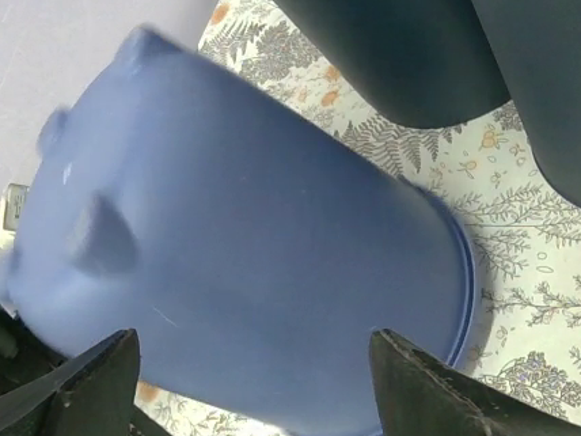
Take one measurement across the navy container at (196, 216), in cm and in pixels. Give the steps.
Actual size ≈ 17.2 cm
Edge pixels: (178, 391), (312, 124)
Size in the image = √((312 − 178)² + (391 − 124)²) = 299 px
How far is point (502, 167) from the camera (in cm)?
44.4
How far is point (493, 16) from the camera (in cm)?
26.6
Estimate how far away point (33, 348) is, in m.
0.411
